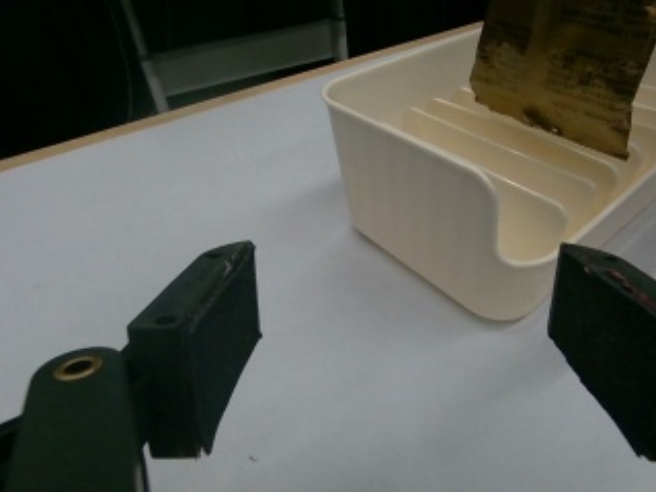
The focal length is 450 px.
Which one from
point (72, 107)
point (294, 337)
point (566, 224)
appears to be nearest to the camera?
point (566, 224)

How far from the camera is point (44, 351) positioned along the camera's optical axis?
24.2 cm

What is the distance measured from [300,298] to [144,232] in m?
0.13

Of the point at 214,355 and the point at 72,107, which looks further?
the point at 72,107

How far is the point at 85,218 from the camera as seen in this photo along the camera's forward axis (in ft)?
1.09

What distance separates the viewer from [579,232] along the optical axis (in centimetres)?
19.6

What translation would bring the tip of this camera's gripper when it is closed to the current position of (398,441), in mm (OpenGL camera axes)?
(11, -74, -71)

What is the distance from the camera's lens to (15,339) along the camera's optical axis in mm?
250

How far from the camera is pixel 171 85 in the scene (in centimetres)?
166.6

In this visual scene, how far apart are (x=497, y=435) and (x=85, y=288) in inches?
9.50

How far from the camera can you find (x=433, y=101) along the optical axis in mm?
291

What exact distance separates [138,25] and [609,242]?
164.7cm

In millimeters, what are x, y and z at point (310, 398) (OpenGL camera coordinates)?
(-8, -70, -204)

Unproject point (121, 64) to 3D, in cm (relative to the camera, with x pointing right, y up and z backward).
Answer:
(-69.1, 61.3, -155.4)

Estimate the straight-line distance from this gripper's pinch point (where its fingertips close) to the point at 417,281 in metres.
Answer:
0.14

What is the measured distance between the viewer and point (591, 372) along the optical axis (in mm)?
84

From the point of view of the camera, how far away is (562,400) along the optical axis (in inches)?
7.38

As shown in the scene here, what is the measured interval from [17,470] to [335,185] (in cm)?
29.7

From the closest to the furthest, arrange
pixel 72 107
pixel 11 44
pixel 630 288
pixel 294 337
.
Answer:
pixel 630 288
pixel 294 337
pixel 11 44
pixel 72 107

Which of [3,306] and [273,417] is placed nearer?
[273,417]

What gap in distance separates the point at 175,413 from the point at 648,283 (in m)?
0.08

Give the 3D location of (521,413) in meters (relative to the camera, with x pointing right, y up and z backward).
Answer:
(0.084, -0.072, -0.186)

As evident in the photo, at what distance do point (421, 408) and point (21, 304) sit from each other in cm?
23.4

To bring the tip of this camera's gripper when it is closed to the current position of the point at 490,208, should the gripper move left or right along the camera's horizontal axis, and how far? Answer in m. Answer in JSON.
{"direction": "right", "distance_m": 0.046}

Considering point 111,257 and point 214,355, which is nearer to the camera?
point 214,355

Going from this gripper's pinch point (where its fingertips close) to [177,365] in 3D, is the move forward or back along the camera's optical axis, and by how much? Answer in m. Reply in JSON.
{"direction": "back", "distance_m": 0.044}

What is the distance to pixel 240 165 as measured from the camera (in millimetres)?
371
